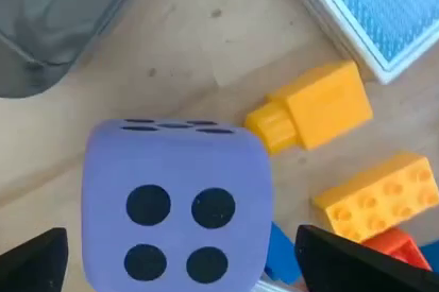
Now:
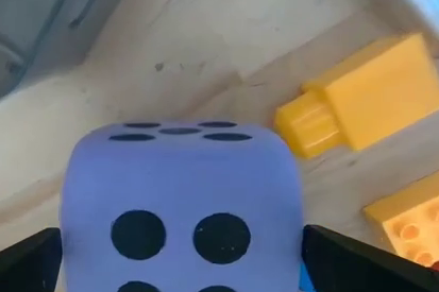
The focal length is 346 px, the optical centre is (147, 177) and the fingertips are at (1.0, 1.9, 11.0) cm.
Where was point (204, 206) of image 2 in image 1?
[201, 182]
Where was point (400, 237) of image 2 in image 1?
[338, 220]
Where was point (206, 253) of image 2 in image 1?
[201, 219]
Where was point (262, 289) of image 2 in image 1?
[242, 250]
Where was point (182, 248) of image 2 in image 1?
[182, 216]
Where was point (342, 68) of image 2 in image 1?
[298, 84]
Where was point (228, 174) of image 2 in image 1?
[219, 158]
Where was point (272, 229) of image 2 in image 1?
[252, 203]
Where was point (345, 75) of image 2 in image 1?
[301, 90]
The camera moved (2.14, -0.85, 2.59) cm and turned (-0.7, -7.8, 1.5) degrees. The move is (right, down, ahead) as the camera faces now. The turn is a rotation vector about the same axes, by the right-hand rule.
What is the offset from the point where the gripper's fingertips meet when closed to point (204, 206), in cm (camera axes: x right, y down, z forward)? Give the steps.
Same point in image 1: (201, 182)
Lens distortion: small
With the camera's turn undone = (201, 182) rotated by (0.7, 7.8, -1.5) degrees = (251, 176)
Shift in x = 251 - 204 = 47 px
Pixels from centre = 251 - 147 = 104 px
Depth = (focal length · move right - pixels from centre · move ahead) / shift = (346 · 2.14 - 104 · 2.59) / 47 = (740.44 - 269.36) / 47 = 471.08 / 47 = 10.0 cm
Right of the camera = (x - centre x) · depth / focal length = (204 - 147) · 10.0 / 346 = 1.6 cm
Down from the camera = (y - centre y) · depth / focal length = (206 - 177) · 10.0 / 346 = 0.8 cm
From the fingertips = (right, down, depth) - fingertips = (1.6, 0.8, 10.0) - (1.0, 1.9, 11.0) = (0.6, -1.1, -1.0) cm
Between the fingers? maybe
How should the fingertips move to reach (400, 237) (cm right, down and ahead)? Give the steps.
Same point in image 1: (338, 220)
Lens distortion: small
With the camera's turn undone = (338, 220) rotated by (0.7, 7.8, -1.5) degrees = (406, 213)
Shift in y = 213 - 237 = -24 px
Pixels from centre = 213 - 177 = 36 px
Depth = (focal length · move down - pixels from centre · move ahead) / shift = (346 · (-0.85) - 36 · 2.59) / (-24) = (-294.1 - 93.24) / (-24) = -387.34 / (-24) = 16.1 cm
Right of the camera ≈ 12.0 cm
Down from the camera ≈ 2.8 cm
From the fingertips = (right, down, depth) - fingertips = (12.0, 2.8, 16.1) - (1.0, 1.9, 11.0) = (11.0, 0.9, 5.1) cm
Between the fingers? no
